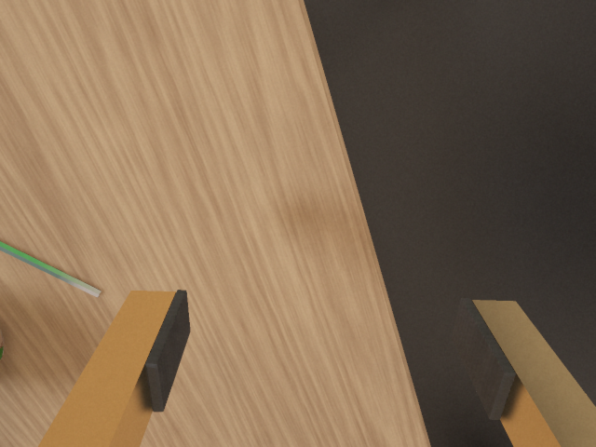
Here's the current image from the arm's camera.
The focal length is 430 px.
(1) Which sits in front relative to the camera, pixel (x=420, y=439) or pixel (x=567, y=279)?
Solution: The closer one is pixel (x=420, y=439).
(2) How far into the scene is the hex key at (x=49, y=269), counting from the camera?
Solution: I'd say 0.192 m.
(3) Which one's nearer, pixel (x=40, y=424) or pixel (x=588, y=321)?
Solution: Pixel (x=40, y=424) is in front.
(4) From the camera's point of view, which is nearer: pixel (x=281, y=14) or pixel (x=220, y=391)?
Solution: Should be pixel (x=281, y=14).
